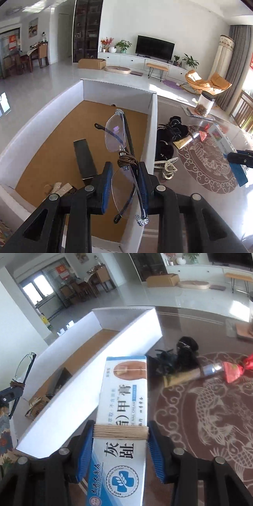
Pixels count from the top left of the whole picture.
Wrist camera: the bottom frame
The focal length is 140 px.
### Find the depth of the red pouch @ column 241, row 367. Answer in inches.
9.4 in

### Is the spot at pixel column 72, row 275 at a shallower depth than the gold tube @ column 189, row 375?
No

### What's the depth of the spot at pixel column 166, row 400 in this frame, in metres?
0.286 m

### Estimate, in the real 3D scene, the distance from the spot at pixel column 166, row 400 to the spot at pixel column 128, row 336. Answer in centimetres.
17.0 cm

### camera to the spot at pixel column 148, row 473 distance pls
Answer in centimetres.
20.3 cm

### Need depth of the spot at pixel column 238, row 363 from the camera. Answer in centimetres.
26.9 cm

